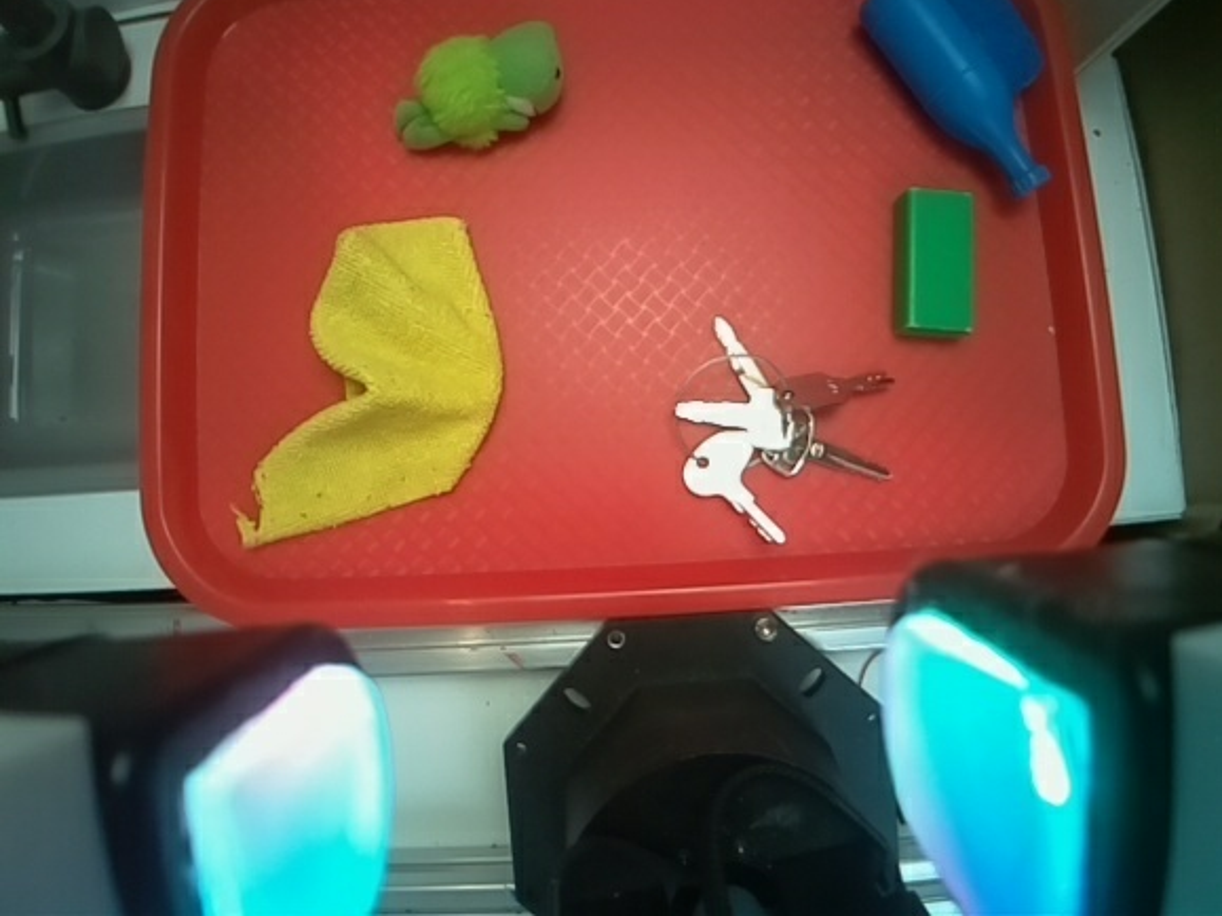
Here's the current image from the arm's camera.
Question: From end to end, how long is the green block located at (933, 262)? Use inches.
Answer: 2.5 in.

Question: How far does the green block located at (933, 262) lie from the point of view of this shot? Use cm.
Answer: 29.2 cm.

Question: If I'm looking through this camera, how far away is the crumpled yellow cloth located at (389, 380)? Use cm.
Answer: 26.9 cm.

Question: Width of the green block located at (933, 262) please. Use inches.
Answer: 1.3 in.

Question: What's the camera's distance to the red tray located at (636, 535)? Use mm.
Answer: 290 mm.

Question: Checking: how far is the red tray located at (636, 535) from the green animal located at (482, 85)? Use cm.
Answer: 19.4 cm.

